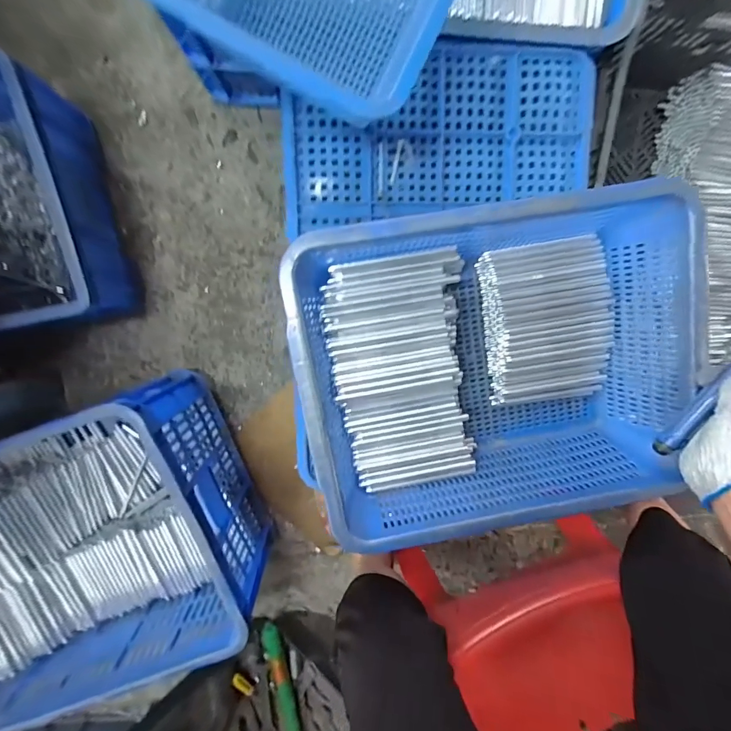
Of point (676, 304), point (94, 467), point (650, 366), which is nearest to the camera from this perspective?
point (676, 304)

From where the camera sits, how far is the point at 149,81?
2.157 ft

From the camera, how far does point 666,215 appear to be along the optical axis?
41.4cm

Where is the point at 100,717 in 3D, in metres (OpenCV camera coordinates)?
(-0.588, 0.782, 0.844)

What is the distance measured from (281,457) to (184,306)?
14.34 inches

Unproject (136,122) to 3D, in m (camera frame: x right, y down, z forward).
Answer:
(-0.421, -0.445, 0.700)

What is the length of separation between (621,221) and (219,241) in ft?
2.145

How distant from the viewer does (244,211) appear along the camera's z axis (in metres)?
0.725

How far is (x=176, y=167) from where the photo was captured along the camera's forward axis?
691mm

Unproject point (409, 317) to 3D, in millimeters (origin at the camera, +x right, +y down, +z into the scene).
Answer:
(54, -59, 468)

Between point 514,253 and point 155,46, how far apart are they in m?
0.732

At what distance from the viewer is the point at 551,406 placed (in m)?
0.550

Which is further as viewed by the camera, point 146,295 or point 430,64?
point 146,295

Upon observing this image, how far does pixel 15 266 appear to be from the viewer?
2.170 feet

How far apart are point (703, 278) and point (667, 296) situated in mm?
36

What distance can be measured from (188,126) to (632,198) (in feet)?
2.414

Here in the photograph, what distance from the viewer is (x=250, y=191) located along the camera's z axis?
71.2 centimetres

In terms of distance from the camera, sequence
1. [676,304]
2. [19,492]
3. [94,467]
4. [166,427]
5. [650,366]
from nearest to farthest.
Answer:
1. [676,304]
2. [650,366]
3. [166,427]
4. [19,492]
5. [94,467]

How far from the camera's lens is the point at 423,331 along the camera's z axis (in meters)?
0.468

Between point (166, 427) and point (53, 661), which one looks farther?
point (53, 661)

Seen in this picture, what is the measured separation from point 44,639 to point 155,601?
0.193m

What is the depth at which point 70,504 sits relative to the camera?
0.728 meters

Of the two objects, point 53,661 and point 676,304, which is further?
point 53,661
